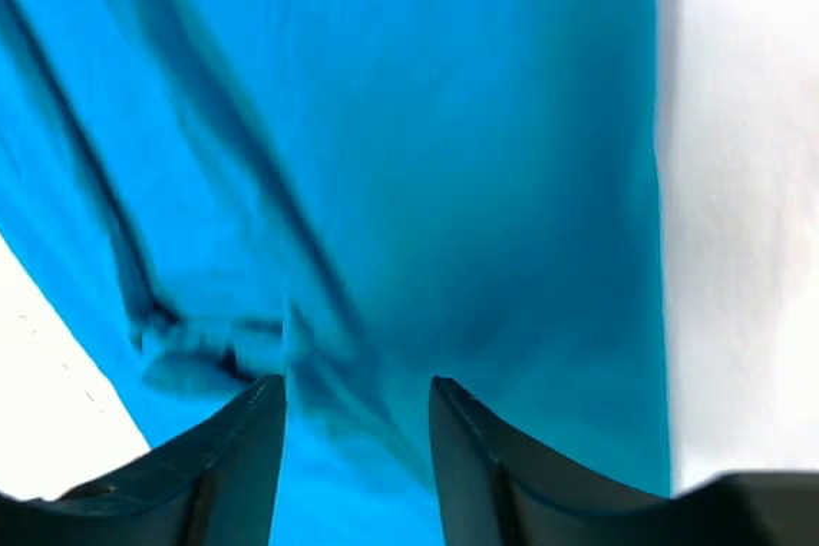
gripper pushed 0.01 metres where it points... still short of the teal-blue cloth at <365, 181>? Yes
